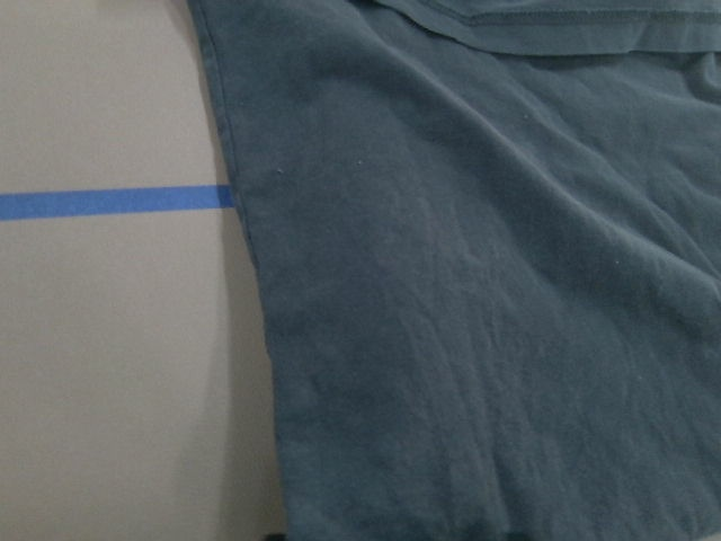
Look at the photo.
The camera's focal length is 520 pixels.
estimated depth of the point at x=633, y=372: 9.0 inches.
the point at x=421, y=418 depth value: 7.2 inches.
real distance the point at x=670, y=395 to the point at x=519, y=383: 3.0 inches.
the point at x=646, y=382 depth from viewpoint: 9.0 inches.
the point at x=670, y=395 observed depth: 9.1 inches.
